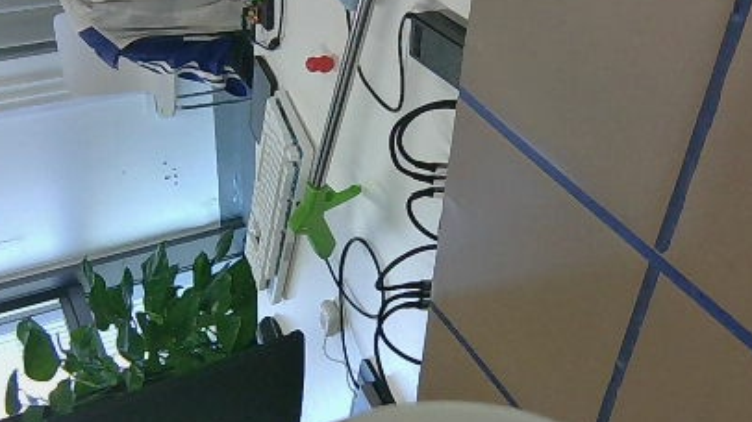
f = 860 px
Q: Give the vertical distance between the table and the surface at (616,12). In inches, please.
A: approximately 0.0 inches
